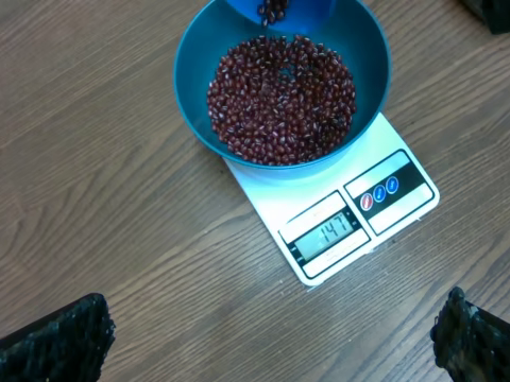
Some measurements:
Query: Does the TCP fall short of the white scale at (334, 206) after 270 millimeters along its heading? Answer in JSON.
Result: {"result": false}
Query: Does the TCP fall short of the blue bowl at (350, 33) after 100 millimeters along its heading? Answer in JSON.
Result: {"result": true}
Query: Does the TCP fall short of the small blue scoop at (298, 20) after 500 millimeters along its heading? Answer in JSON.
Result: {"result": false}
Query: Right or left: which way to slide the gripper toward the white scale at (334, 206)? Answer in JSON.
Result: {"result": "right"}
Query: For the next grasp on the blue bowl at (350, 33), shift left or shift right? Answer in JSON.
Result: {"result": "right"}
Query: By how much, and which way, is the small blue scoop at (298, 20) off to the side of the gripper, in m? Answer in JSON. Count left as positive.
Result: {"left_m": -0.017}
